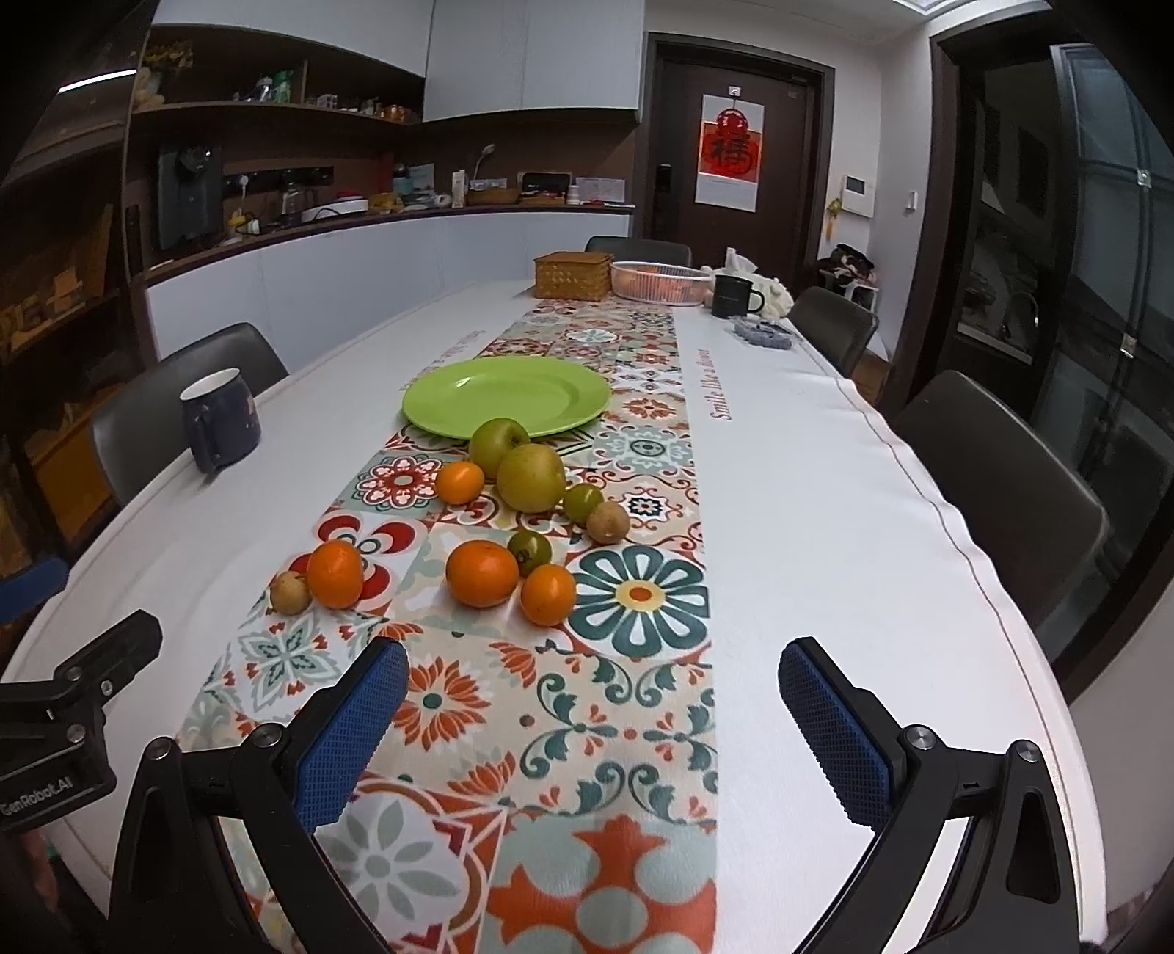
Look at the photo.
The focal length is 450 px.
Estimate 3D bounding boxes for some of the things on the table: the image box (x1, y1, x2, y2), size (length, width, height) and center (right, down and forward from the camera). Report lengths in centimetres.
orange fruit: [520, 564, 576, 627]; [2.8, 2.7, 2.9]; [-2.1, 7.0, 24.6] cm
orange fruit: [445, 539, 519, 608]; [4.0, 2.8, 3.5]; [-6.0, 6.1, 25.1] cm

